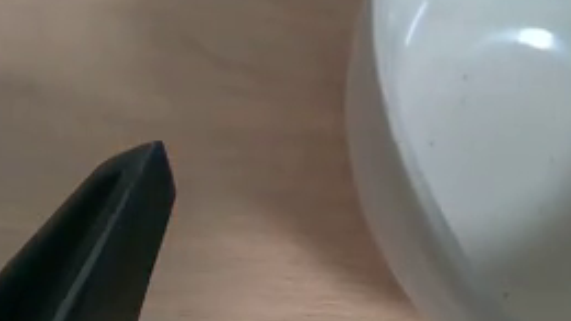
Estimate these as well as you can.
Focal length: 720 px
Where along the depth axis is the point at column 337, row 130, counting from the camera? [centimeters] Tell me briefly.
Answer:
I'd say 17.4 cm.
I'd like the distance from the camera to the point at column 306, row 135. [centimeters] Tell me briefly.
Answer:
Its depth is about 17.0 cm.
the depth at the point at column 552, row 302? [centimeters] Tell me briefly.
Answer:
It's roughly 17.0 cm from the lens.
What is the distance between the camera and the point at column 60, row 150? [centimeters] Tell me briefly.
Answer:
Depth: 15.3 cm.
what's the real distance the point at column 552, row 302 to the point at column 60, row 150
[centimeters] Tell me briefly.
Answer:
About 11.9 cm, straight-line.
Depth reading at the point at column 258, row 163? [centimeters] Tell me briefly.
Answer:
16.4 cm, roughly.
